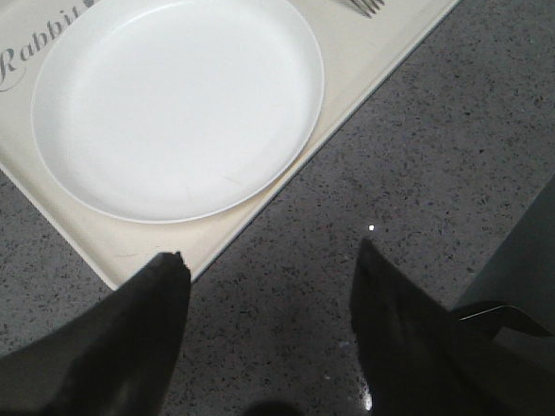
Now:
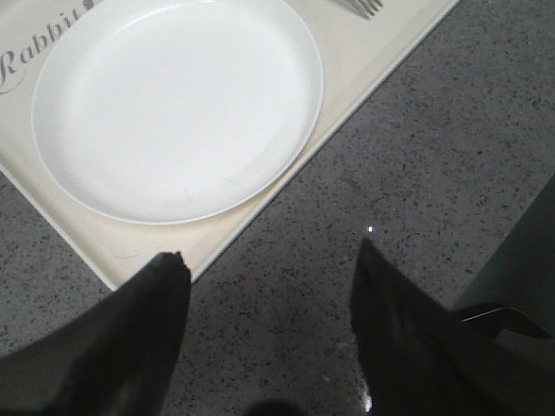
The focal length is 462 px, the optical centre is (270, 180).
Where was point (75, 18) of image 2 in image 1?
[76, 15]
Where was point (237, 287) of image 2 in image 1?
[237, 286]
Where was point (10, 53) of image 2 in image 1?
[10, 50]
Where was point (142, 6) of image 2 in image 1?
[143, 3]
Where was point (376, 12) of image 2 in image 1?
[377, 10]
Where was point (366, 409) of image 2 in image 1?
[367, 408]
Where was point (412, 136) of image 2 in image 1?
[414, 134]
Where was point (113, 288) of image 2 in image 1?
[113, 287]
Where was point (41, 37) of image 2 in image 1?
[41, 34]
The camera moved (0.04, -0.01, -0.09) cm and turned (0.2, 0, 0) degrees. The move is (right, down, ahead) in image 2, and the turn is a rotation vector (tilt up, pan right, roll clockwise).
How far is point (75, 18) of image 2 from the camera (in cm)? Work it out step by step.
Match in image 1: (76, 15)
Lens distortion: small
With the camera's turn undone = (76, 15) rotated by (-0.2, 0, 0) degrees = (76, 17)
Parallax in x = 76 - 75 = 1 px, too small to triangulate
Depth by eye ≈ 34.8 cm
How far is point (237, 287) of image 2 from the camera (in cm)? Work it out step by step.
Match in image 1: (237, 286)
Lens distortion: small
With the camera's turn undone = (237, 286) rotated by (-0.2, 0, 0) degrees = (237, 288)
Parallax in y = 288 - 287 = 1 px, too small to triangulate
Depth by eye ≈ 25.8 cm
